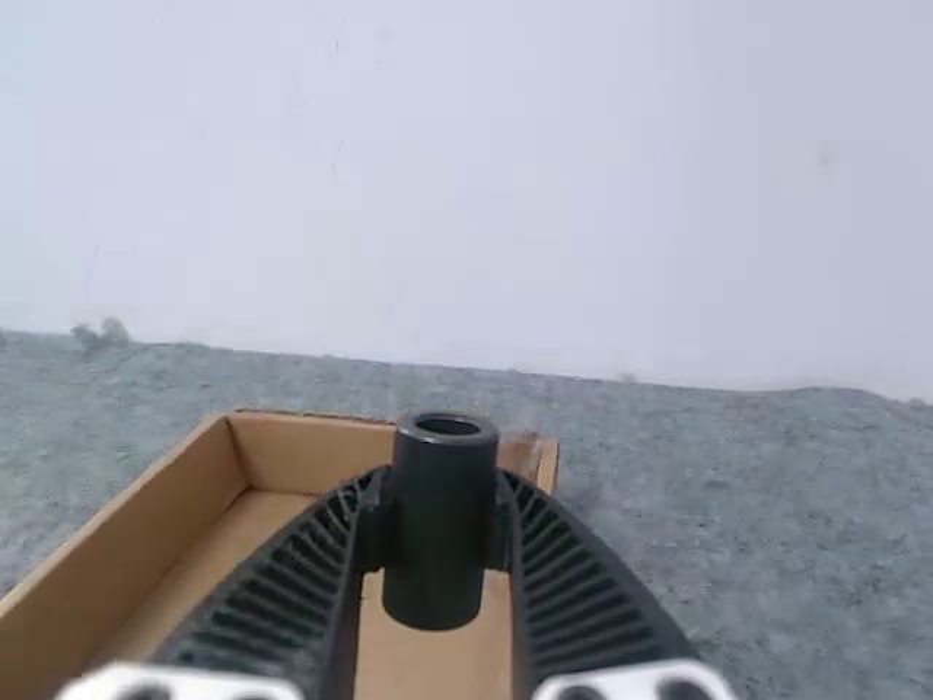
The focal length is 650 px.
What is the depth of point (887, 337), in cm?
43.4
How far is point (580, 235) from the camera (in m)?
0.42
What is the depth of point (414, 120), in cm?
39.6
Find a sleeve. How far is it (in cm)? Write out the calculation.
Pixel: (440, 560)
Edge pixels: (387, 521), (496, 521)
Apparent size = 496 - 387 = 109 px
Physical size ≈ 2.0 cm
Distance = focal length × physical size / apparent size = 650 × 2.0 / 109 = 11.9 cm
